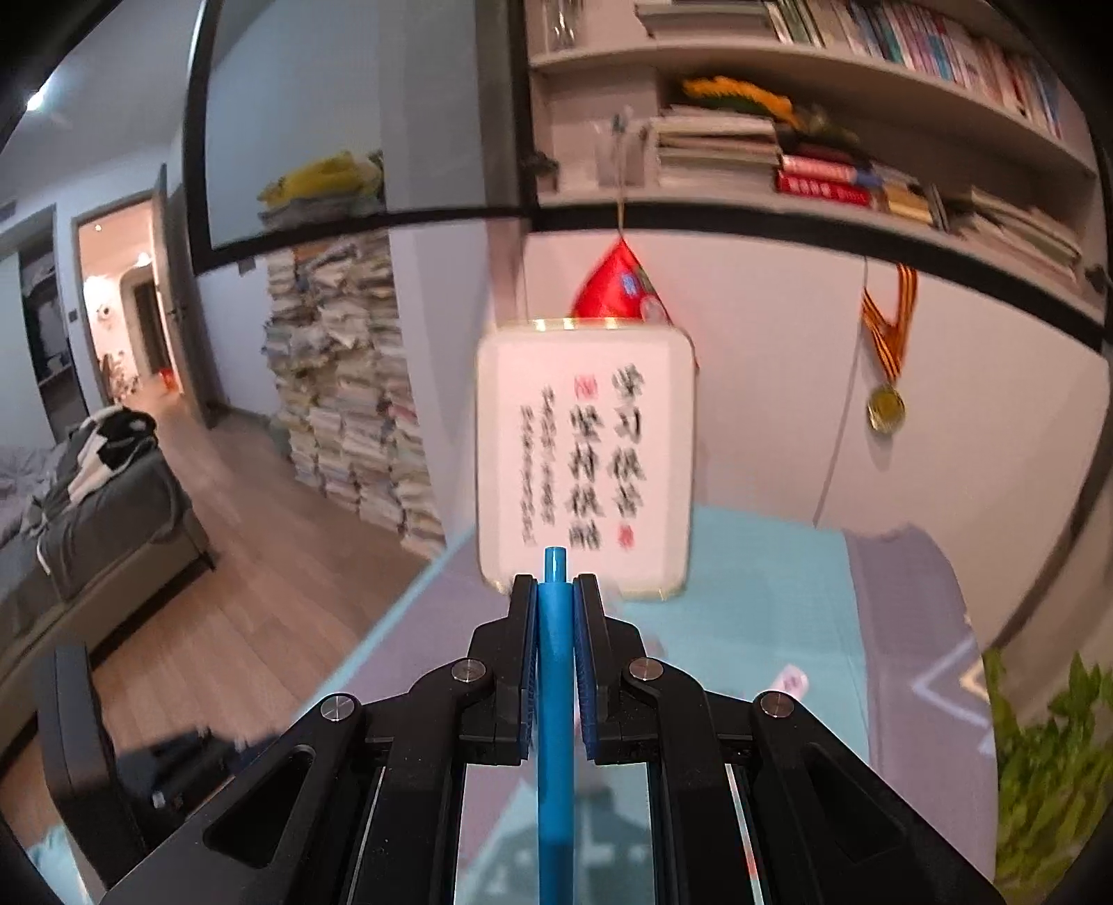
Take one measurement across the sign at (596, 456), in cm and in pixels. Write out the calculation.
True size ≈ 19.0 cm
Edge pixels: (477, 455), (692, 458)
Apparent size = √((692 − 477)² + (458 − 455)²) = 215 px
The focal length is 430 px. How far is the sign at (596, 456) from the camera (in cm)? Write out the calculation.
Distance = focal length × true size / apparent size = 430 × 19.0 / 215 = 38.0 cm
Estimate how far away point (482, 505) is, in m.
0.388
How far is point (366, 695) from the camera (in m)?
0.293
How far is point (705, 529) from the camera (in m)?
0.454
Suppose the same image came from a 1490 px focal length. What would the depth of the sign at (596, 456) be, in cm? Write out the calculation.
Distance = focal length × true size / apparent size = 1490 × 19.0 / 215 = 131.7 cm
